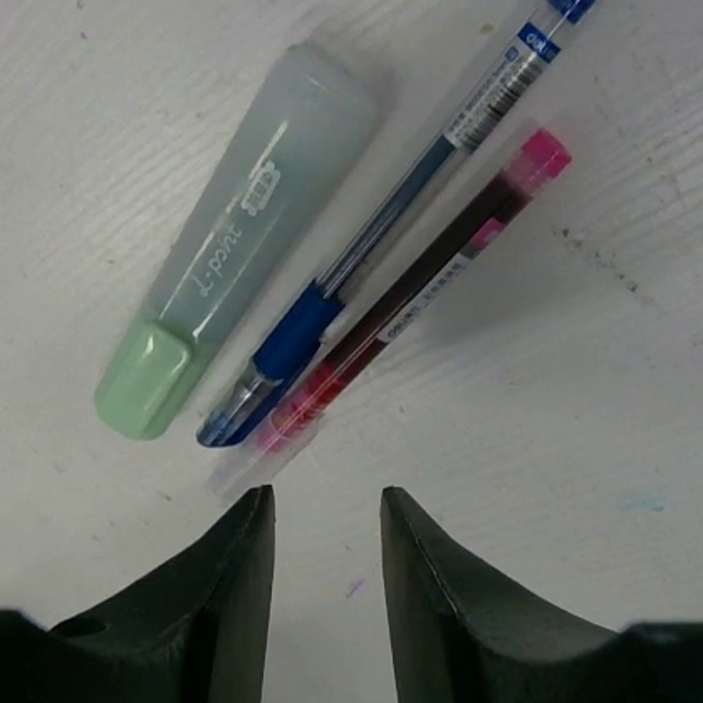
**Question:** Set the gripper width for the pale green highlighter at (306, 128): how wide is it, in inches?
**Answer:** The pale green highlighter at (306, 128): about 0.9 in.

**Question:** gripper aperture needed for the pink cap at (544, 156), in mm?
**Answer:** roughly 12 mm

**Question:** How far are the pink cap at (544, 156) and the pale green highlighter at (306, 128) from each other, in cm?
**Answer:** Estimated: 5.0 cm.

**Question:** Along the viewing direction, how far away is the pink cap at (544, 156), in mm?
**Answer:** 136 mm.

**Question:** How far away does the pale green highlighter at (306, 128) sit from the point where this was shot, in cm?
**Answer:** Looks like 13.6 cm.

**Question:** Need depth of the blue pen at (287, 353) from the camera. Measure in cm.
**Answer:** Estimated at 17.3 cm.

